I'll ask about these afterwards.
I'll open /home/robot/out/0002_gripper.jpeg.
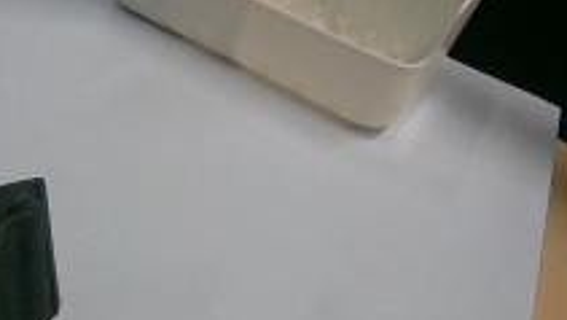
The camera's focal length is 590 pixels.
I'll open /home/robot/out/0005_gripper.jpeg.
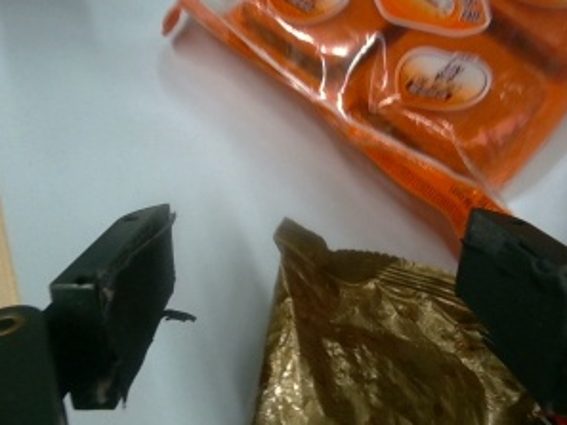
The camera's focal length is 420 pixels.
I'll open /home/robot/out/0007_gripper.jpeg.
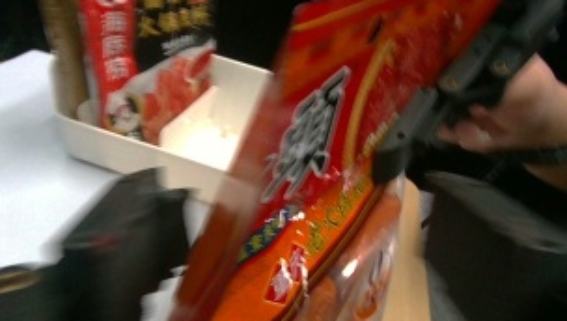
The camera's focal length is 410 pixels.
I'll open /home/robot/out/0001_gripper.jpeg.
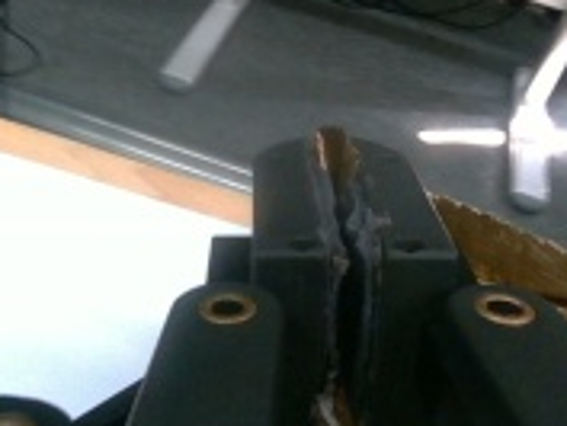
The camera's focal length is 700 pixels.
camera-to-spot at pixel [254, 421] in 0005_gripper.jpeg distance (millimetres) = 109
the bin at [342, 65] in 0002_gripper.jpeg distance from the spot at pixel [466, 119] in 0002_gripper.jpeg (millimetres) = 135
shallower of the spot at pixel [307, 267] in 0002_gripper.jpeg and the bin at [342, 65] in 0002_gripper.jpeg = spot at pixel [307, 267] in 0002_gripper.jpeg
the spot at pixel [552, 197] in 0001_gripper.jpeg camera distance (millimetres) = 1488
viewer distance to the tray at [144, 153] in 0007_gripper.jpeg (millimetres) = 353
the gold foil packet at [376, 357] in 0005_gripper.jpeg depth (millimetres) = 119
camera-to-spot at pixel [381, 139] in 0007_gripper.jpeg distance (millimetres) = 154
